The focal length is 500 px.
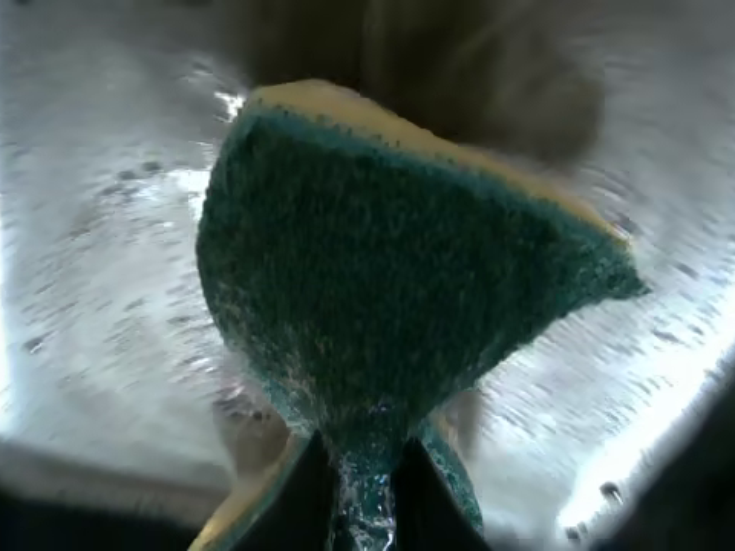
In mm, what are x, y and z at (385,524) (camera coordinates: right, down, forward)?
(3, 41, 82)

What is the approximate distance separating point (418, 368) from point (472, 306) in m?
0.013

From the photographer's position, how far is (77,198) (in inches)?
3.93

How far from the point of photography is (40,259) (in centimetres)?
10.6

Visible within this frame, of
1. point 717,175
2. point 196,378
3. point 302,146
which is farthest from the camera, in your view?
point 196,378

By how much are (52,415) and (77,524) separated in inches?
1.30

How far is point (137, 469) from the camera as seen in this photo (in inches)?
5.24

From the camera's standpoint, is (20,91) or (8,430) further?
(8,430)

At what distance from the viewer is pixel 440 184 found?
74 millimetres

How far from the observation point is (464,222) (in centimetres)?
7.5

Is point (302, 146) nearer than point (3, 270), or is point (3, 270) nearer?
point (302, 146)

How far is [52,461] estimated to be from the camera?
0.132 metres

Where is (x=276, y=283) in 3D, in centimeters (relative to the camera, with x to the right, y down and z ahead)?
(-1.5, 0.1, 7.9)

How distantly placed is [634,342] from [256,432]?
0.094m

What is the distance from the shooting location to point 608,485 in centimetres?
13.2

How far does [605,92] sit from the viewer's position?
90mm

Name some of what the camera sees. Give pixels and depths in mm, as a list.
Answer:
- green sponge [391, 276]: 75 mm

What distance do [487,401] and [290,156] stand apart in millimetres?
78
